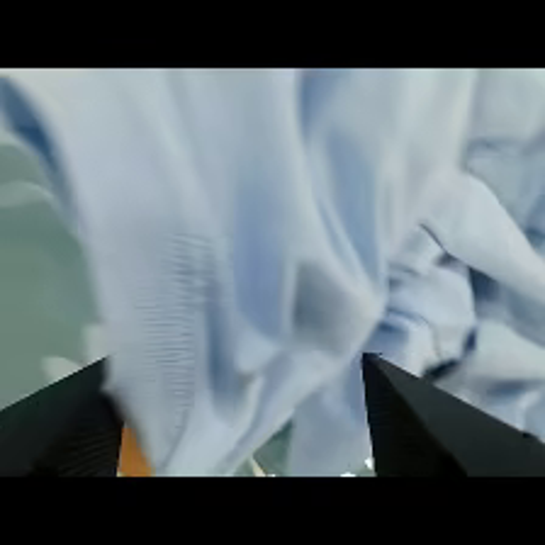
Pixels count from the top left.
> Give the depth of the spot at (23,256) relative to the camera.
9.5 in
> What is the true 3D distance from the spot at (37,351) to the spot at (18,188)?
2.7 in
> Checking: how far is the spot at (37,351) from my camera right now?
9.8 in
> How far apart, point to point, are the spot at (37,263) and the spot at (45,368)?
1.8 in
